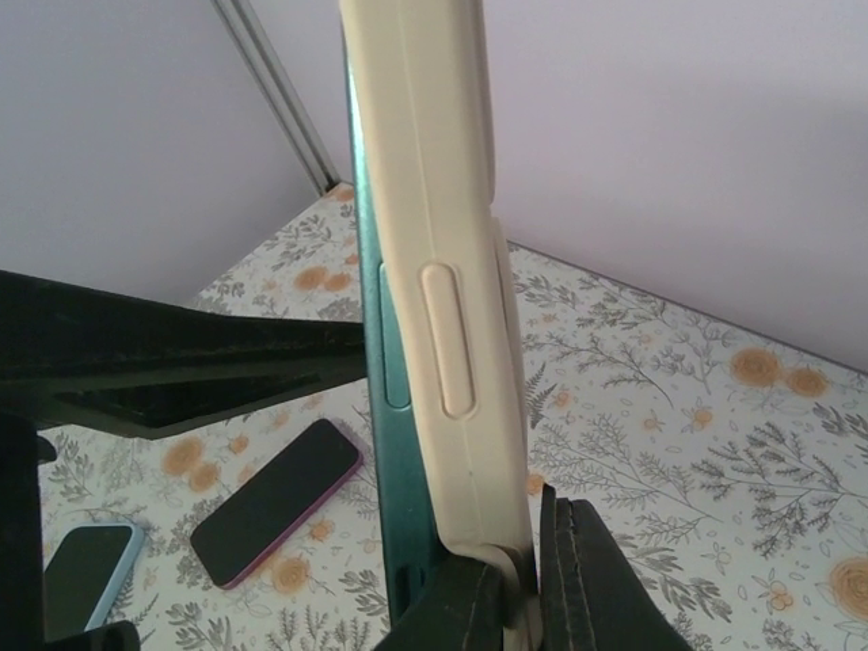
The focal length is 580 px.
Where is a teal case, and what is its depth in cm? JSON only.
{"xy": [410, 543], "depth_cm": 7.6}
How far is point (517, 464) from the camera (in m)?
0.069
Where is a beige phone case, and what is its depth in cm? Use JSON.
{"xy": [414, 41], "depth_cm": 5.3}
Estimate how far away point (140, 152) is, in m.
0.660
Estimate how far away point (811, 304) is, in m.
0.449
